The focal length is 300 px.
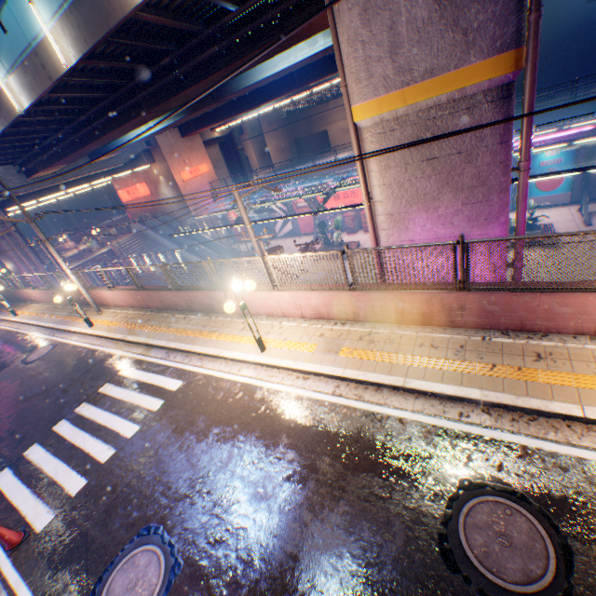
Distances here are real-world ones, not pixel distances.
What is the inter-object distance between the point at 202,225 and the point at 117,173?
10214 millimetres

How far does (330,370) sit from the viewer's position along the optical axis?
282 inches

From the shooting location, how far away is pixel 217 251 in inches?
1460

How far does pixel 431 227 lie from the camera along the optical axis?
301 inches

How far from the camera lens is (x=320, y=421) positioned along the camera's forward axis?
6289 mm

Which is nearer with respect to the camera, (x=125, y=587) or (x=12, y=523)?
(x=125, y=587)

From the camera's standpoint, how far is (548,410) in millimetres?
4922

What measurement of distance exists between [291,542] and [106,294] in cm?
1491

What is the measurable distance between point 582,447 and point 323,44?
17.9 metres

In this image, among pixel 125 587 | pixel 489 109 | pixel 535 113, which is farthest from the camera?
pixel 489 109

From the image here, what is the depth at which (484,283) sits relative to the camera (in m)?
6.15

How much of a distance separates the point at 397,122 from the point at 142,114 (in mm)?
14121

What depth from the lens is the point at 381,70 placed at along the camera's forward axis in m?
6.27

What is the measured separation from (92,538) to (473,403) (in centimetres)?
758

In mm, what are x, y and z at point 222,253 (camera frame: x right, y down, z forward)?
(-9471, -5520, 37188)

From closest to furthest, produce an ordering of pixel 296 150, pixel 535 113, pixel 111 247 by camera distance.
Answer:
pixel 535 113, pixel 111 247, pixel 296 150

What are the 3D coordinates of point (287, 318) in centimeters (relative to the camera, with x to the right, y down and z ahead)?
(-35, 65, 967)

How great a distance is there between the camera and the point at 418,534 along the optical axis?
423 cm

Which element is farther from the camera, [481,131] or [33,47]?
[33,47]

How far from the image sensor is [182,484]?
5.99m

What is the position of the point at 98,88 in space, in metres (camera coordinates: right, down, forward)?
(-9.66, -10.15, 14.41)

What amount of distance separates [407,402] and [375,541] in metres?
2.48

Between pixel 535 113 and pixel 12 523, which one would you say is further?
pixel 12 523
